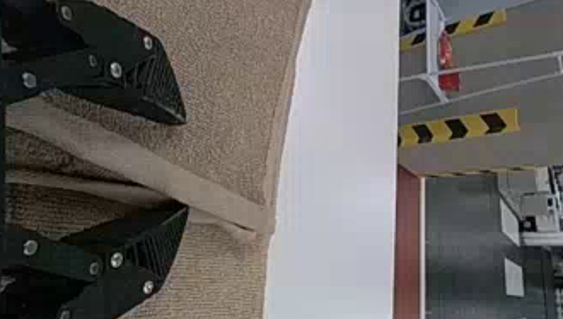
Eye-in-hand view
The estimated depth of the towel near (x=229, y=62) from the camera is 24 cm.
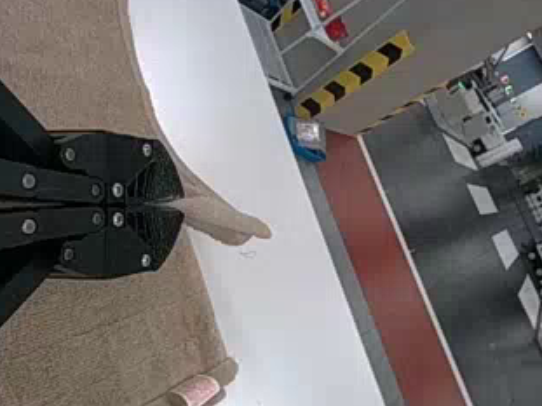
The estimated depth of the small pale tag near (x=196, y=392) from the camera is 28 cm.
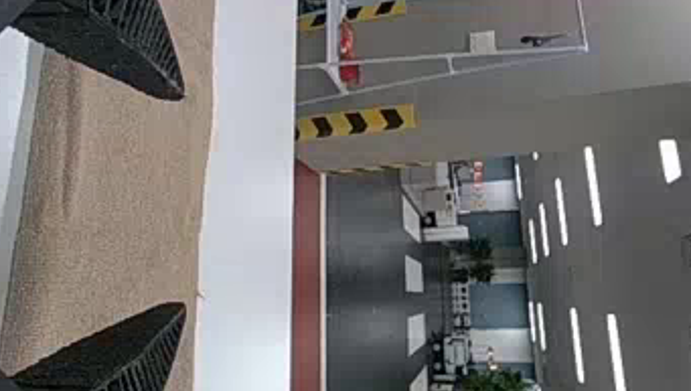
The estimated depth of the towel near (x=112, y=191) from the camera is 31 cm.
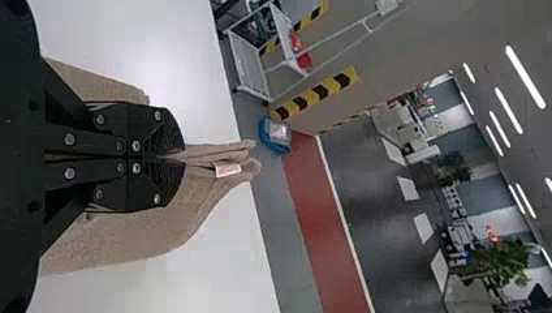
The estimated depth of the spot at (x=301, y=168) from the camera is 266 cm.
